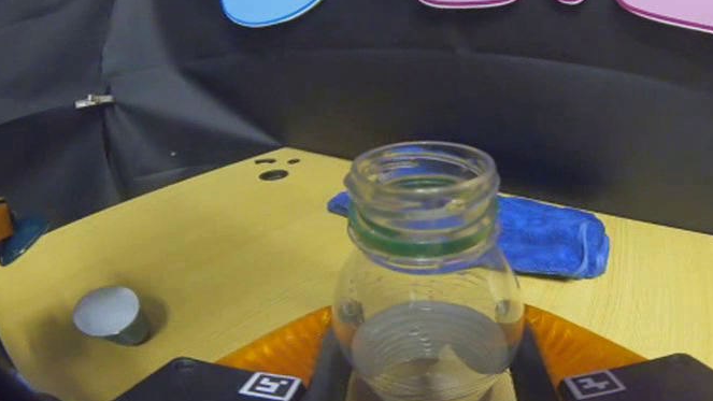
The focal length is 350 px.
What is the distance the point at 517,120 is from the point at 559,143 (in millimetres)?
70

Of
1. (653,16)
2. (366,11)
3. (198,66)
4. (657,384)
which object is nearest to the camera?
(657,384)

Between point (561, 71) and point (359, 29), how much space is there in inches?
12.38

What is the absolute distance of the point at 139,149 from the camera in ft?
2.74

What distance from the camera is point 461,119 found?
0.50 meters

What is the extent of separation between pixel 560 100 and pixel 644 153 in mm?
143

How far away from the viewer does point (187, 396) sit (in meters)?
0.07

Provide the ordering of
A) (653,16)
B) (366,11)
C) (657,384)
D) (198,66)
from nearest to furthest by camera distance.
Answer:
(657,384)
(653,16)
(366,11)
(198,66)

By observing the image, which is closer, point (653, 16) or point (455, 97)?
point (653, 16)

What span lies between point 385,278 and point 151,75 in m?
0.89

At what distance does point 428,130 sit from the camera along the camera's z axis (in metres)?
0.55

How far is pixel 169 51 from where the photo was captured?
0.69 meters

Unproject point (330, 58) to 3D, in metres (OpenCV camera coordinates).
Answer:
(-0.052, -0.276, 0.566)

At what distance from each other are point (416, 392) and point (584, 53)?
45.0cm

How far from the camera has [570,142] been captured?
41.6 cm

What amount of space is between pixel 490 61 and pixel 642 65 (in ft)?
0.67

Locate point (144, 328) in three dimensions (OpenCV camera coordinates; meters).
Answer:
(-0.208, 0.131, 0.268)

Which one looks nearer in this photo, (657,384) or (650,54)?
(657,384)

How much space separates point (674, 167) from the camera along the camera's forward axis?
0.33 metres

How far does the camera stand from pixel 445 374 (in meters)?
0.09

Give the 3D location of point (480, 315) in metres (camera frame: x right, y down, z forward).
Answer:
(0.035, 0.038, 0.093)

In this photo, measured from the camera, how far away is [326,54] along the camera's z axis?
1.852 ft

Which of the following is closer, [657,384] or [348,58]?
[657,384]
